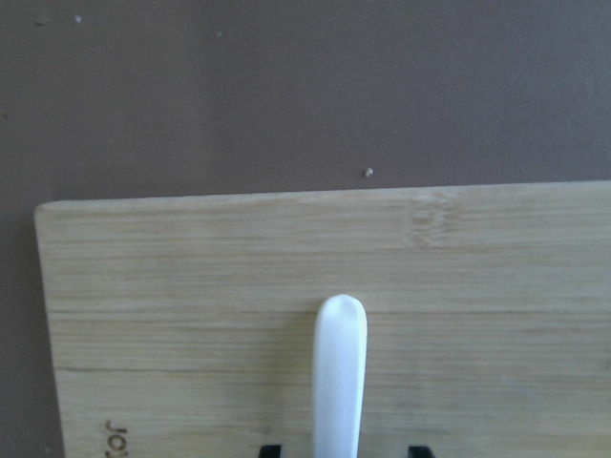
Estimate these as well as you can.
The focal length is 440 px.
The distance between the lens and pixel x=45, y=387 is 19.3 cm.
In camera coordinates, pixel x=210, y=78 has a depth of 16.6 cm.
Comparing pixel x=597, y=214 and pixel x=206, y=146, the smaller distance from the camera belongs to pixel x=597, y=214.
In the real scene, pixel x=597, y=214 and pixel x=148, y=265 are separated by 15.3 cm, point to point.
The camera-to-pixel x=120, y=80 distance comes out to 17.0 cm.
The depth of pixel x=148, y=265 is 16.0 cm.
